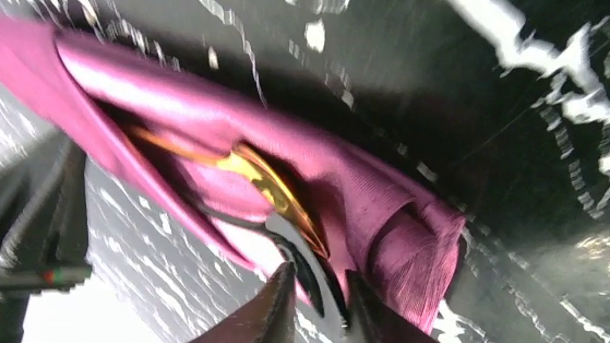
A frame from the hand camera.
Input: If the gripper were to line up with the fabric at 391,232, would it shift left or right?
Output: Right, judging by the image.
